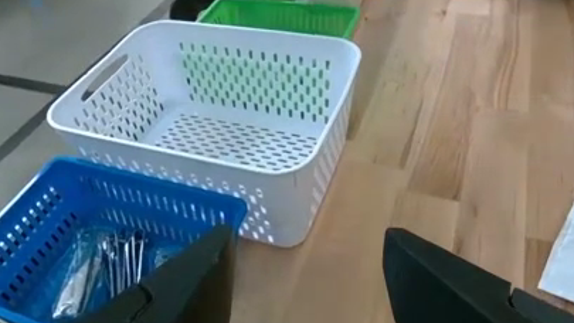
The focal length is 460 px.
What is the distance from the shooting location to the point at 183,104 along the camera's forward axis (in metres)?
0.434

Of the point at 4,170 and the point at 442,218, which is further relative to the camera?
the point at 4,170

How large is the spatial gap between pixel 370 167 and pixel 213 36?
0.169 m

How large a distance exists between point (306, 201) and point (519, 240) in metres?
0.147

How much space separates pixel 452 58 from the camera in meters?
0.470

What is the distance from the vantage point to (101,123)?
0.358 metres

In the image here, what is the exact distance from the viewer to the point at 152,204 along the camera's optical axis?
0.307m

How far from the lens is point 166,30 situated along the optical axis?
1.285ft

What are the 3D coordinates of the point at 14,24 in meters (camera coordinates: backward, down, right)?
(-2.601, -0.790, -1.575)

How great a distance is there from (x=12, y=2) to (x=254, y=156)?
314.8 cm

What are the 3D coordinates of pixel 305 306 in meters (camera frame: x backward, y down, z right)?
(-0.286, 0.091, 0.011)

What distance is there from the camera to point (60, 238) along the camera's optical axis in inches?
12.67

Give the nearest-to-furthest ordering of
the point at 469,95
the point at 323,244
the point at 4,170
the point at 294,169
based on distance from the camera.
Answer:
the point at 294,169 < the point at 323,244 < the point at 469,95 < the point at 4,170

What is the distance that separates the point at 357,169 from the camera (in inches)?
14.54

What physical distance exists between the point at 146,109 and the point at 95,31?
7.642 ft

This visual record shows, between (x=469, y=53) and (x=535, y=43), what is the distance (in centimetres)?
6.8

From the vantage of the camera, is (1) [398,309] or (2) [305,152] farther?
(2) [305,152]

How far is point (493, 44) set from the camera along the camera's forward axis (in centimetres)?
48.3

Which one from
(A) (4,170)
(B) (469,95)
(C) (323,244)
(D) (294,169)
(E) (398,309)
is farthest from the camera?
(A) (4,170)

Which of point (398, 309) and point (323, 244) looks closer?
point (398, 309)

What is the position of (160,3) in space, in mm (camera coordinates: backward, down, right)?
(-2637, -908, -729)

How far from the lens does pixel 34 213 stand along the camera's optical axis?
0.993 feet

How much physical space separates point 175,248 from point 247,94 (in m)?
0.155
